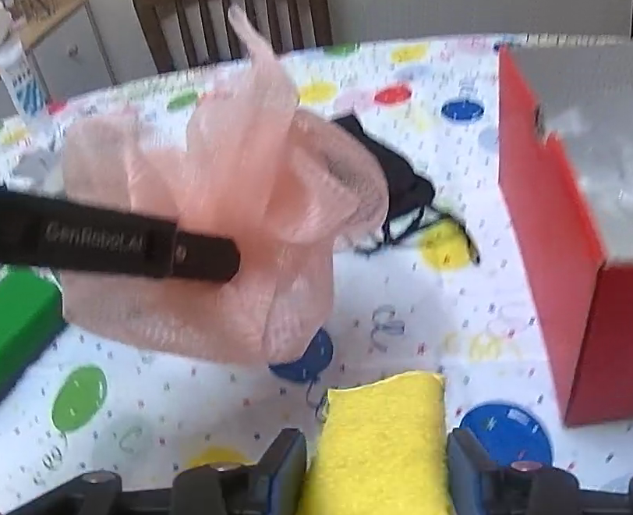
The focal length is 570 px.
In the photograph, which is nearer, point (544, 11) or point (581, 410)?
point (581, 410)

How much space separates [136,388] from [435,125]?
0.32 m

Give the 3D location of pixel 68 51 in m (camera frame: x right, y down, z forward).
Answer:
(-0.550, -0.456, 1.140)

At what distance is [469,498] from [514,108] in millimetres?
271

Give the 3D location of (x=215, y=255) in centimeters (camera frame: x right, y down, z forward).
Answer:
(-3.6, -0.1, 20.4)

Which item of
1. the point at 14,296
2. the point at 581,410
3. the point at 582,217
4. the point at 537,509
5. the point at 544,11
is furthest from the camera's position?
the point at 544,11

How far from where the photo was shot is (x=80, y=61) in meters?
1.20

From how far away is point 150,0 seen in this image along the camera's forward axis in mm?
1194

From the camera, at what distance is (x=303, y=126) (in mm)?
213

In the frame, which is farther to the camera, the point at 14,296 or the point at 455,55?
the point at 455,55

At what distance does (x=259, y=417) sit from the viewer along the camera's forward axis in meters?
0.29

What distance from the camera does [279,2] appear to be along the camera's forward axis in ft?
3.97

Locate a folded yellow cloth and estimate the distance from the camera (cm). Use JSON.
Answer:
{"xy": [380, 468], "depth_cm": 12.7}

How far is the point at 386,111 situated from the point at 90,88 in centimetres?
97.4

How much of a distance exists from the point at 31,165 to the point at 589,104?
0.49 m

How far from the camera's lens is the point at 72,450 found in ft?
0.99

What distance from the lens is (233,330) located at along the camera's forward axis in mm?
230

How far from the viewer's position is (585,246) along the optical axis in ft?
0.67
